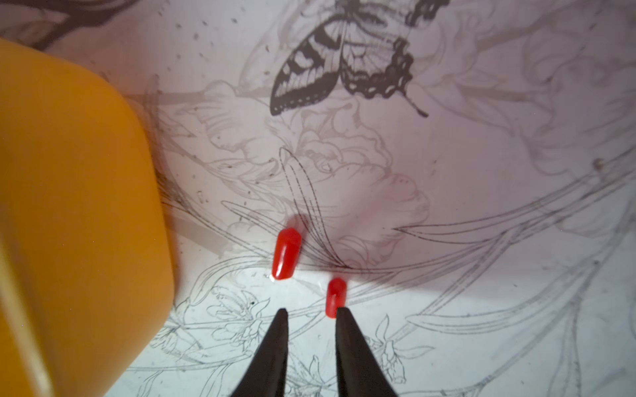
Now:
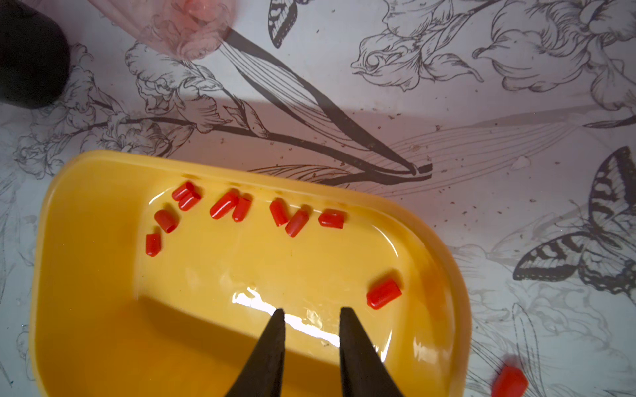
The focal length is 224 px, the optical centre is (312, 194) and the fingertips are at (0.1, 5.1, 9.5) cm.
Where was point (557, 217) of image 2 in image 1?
[303, 3]
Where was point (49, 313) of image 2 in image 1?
out of view
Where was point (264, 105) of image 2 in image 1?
out of view
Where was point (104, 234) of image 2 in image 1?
out of view
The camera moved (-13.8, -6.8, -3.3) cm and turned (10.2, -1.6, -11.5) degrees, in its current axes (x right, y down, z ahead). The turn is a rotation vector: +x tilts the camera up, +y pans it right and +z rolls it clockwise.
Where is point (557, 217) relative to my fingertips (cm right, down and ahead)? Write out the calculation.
Match in image 1: (303, 3)
Lens distortion: small
Without the rotation = (303, 3) rotated by (-10.2, 1.6, 11.5) degrees = (340, 65)
Parallax in x = 340 - 557 = -217 px
Pixels from centre = 340 - 312 = 28 px
Depth = (focal length × move right - pixels from centre × move ahead) / parallax = (224 × (-13.8) - 28 × (-3.3)) / (-217) = (-3091.2 - (-92.4)) / (-217) = -2998.8 / (-217) = 13.8 cm
Right of the camera = (x - centre x) × depth / focal length = (557 - 312) × 13.8 / 224 = 15.1 cm
Down from the camera = (y - centre y) × depth / focal length = (217 - 194) × 13.8 / 224 = 1.4 cm
Offset = (right, down, depth) - fingertips = (15.1, 1.4, 13.8) - (0.1, 5.1, 9.5) = (15.0, -3.7, 4.3) cm
Between the fingers? no
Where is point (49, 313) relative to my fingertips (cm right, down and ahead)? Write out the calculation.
Match in image 1: out of view, so can't triangulate
Estimated depth ≈ 14.8 cm
Right of the camera ≈ -17.5 cm
Down from the camera ≈ 7.4 cm
Offset = (right, down, depth) - fingertips = (-17.5, 7.4, 14.8) - (0.1, 5.1, 9.5) = (-17.6, 2.3, 5.3) cm
Between the fingers? no
